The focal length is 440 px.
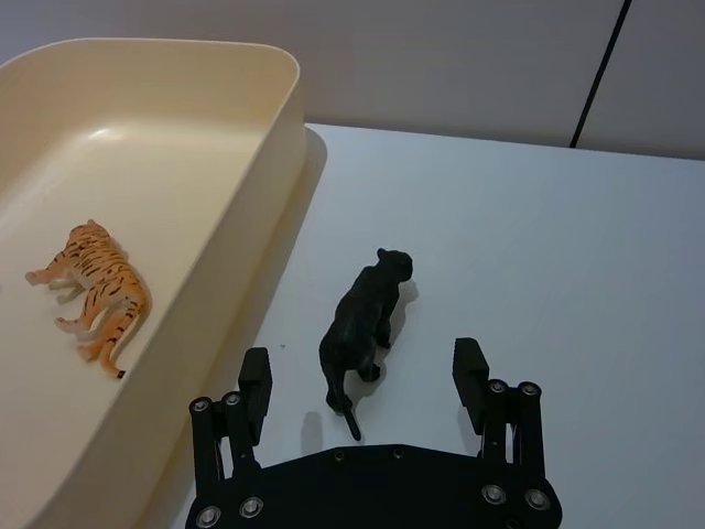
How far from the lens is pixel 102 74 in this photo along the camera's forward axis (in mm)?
369

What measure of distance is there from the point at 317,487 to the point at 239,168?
29.6cm

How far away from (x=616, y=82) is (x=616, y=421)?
0.236 m

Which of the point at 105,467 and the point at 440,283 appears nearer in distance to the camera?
the point at 105,467

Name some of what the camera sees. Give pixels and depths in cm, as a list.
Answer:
- black panther toy (365, 315): 21.1 cm

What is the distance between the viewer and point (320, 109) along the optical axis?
39.0 centimetres

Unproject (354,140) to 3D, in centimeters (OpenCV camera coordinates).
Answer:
(0.3, -10.8, 37.5)

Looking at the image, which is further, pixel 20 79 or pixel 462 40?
pixel 20 79

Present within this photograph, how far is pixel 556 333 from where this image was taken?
0.252 meters

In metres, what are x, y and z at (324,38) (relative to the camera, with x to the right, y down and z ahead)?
(-0.021, -0.176, 0.335)

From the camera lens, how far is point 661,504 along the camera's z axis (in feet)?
0.641

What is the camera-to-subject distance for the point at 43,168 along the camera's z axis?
36.7 centimetres

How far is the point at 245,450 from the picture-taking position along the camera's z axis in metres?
0.132

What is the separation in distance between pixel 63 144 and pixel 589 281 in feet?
1.436

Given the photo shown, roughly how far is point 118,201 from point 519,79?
32.5 cm

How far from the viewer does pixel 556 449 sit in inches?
8.38

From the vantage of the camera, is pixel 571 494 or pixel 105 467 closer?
pixel 105 467

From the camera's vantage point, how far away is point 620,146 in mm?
346
